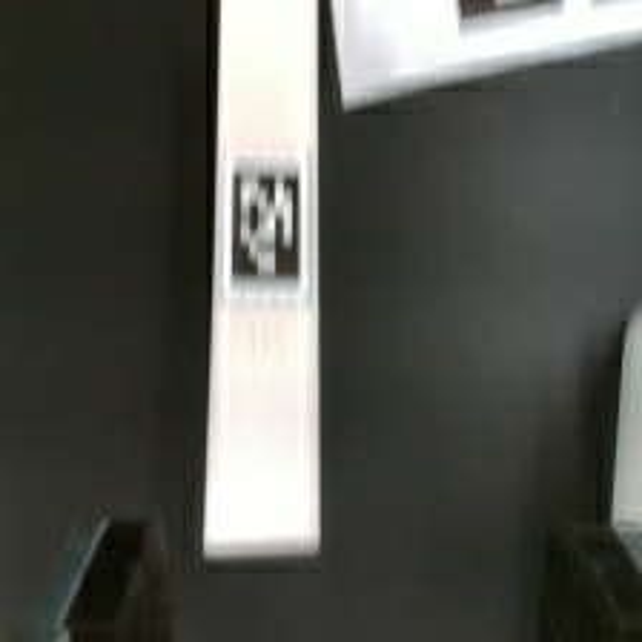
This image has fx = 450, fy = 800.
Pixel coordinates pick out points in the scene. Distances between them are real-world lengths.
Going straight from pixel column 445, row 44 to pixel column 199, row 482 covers 13.5 cm.
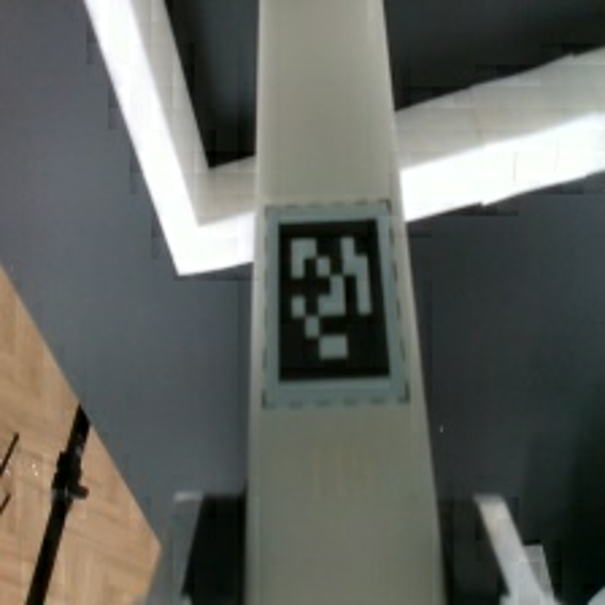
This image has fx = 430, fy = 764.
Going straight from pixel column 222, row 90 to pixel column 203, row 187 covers 3.4 cm.
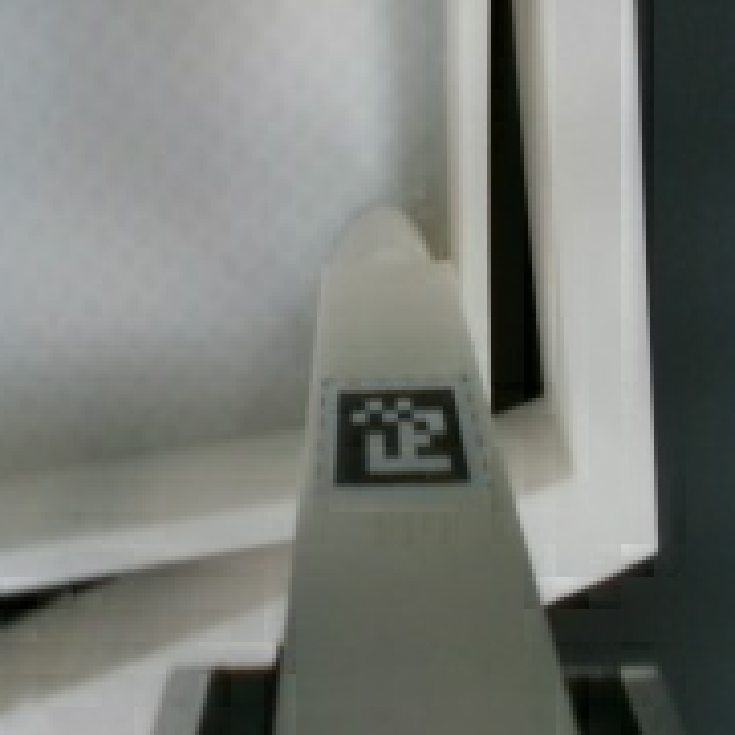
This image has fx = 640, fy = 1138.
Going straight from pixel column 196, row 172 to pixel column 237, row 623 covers 7.0 cm.
